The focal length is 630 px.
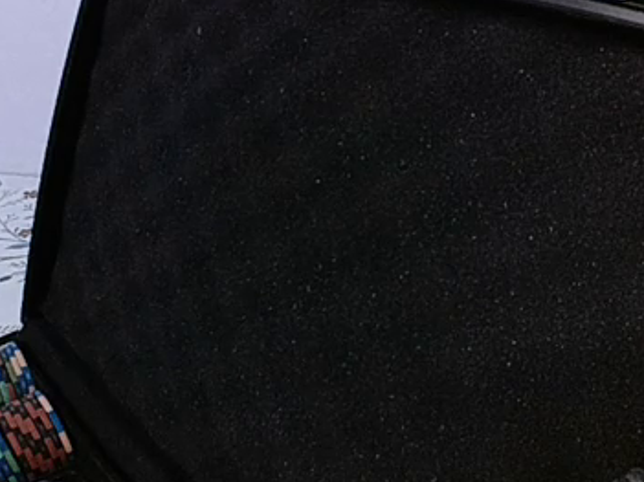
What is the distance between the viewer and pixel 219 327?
213 millimetres

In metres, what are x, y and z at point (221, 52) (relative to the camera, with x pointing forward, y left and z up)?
(0.210, 0.035, 0.066)

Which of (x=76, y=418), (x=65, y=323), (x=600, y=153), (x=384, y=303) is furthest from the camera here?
(x=65, y=323)

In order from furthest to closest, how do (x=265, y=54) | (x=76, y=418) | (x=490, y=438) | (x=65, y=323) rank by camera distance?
1. (x=65, y=323)
2. (x=76, y=418)
3. (x=265, y=54)
4. (x=490, y=438)

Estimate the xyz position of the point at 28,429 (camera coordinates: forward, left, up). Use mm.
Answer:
(241, 126, -83)

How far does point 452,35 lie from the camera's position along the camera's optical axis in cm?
14.9

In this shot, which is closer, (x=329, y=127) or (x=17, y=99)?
(x=329, y=127)

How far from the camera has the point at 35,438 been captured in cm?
24.1

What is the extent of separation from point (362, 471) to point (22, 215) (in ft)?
1.417

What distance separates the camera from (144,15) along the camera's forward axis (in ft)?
0.794

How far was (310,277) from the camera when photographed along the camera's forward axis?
0.605ft

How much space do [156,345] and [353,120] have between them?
12.3cm

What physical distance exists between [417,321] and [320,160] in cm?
5.5

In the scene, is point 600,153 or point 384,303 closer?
point 600,153

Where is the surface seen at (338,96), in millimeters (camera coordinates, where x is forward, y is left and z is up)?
(175, -5, 41)

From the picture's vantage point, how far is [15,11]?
49.4 cm

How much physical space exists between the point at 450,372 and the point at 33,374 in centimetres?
21.2

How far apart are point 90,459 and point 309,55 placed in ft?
0.613

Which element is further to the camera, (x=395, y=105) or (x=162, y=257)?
(x=162, y=257)

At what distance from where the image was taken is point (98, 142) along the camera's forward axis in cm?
26.6

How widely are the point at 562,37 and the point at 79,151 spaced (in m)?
0.225

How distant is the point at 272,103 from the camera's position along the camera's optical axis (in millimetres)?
194

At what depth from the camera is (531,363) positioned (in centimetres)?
13.9
